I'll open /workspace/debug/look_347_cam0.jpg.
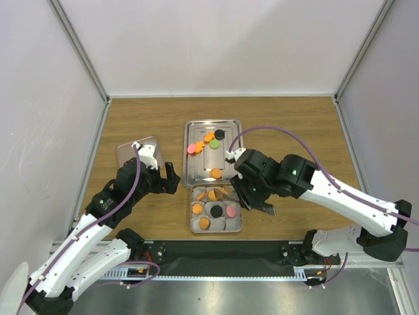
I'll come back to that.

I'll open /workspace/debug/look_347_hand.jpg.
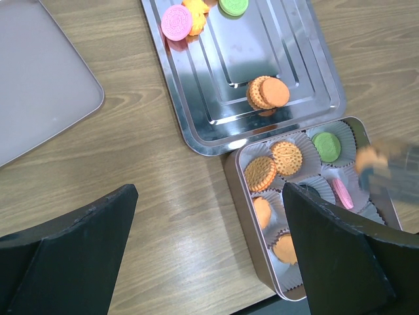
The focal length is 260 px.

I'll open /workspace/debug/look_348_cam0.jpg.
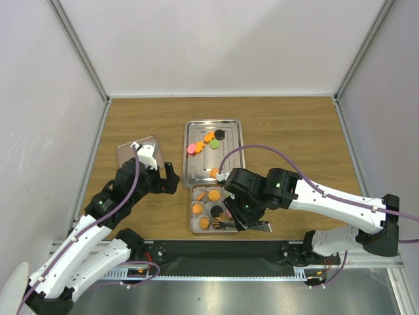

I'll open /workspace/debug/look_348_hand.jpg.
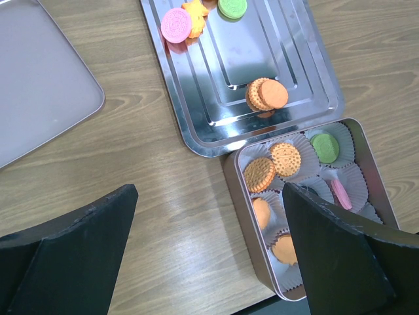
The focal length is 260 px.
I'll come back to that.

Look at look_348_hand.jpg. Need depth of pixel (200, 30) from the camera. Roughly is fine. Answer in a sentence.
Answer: The camera is separated from pixel (200, 30) by 359mm.
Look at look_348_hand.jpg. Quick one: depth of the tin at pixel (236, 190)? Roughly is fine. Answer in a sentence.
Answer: From where the picture was taken, the tin at pixel (236, 190) is about 316mm away.
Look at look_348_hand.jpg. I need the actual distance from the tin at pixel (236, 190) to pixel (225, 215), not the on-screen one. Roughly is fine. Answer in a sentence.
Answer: The Euclidean distance from the tin at pixel (236, 190) to pixel (225, 215) measures 46mm.
